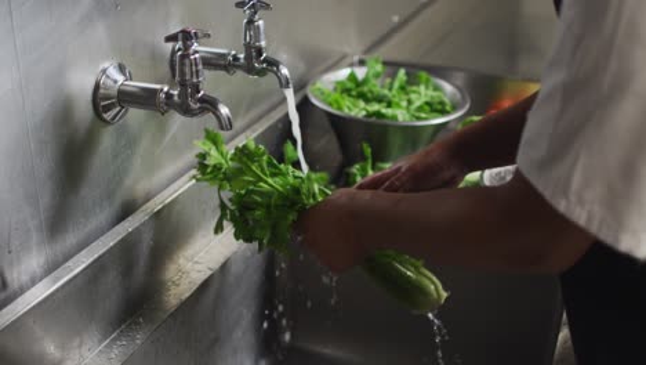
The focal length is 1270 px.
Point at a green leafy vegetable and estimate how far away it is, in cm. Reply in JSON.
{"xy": [283, 205], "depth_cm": 161.9}
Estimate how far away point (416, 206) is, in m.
1.41
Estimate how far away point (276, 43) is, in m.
2.04
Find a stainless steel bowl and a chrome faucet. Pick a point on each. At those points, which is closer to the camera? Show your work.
Stainless steel bowl: at (385, 130), depth ≈ 201.0 cm
Chrome faucet: at (162, 94), depth ≈ 159.1 cm
Depths: 159.1 < 201.0
Closer to the camera: chrome faucet
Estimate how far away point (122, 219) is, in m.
1.69
